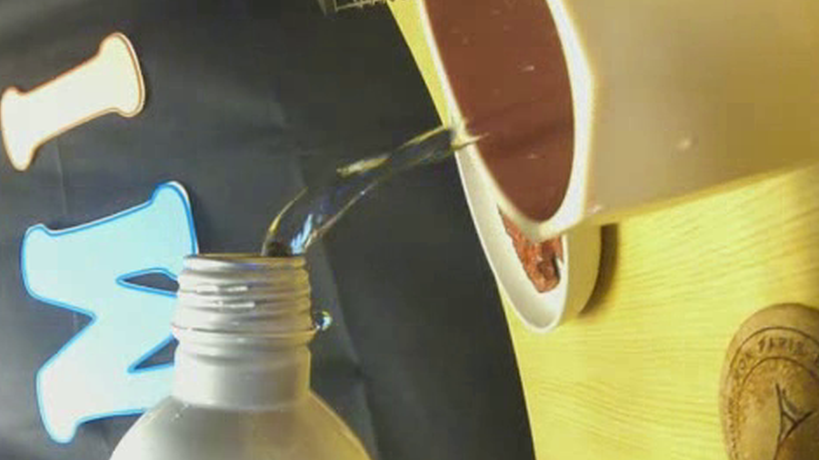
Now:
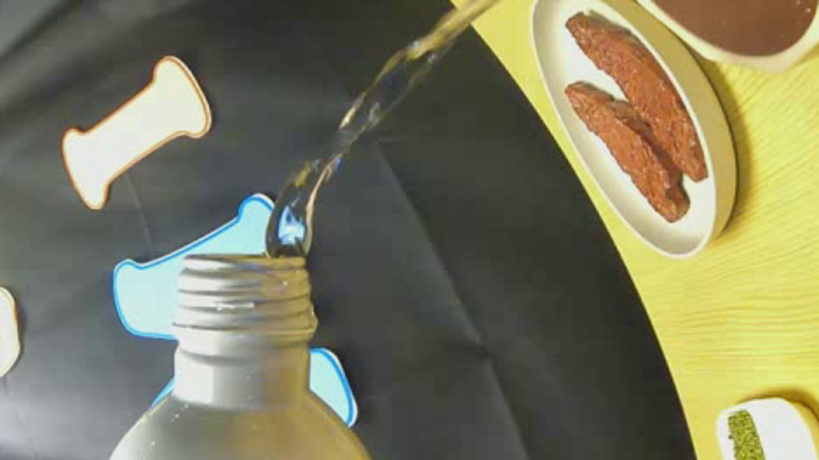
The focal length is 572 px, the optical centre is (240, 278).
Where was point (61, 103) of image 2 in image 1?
[8, 60]
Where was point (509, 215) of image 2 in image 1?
[404, 244]
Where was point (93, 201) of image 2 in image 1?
[19, 161]
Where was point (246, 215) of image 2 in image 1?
[159, 200]
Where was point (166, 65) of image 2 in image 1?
[113, 40]
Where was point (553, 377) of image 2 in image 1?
[413, 404]
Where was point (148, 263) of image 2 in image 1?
[60, 231]
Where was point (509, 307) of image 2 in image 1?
[384, 332]
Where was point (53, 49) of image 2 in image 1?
[13, 5]
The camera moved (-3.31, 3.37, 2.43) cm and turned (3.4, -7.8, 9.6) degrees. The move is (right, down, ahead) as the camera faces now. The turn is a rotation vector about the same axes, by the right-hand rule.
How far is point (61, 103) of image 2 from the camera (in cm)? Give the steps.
In image 1: (8, 60)
Lens distortion: too large to triangulate
Depth ≈ 96.9 cm
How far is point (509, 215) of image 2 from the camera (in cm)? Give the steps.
In image 1: (404, 244)
Lens distortion: too large to triangulate
Depth ≈ 57.3 cm
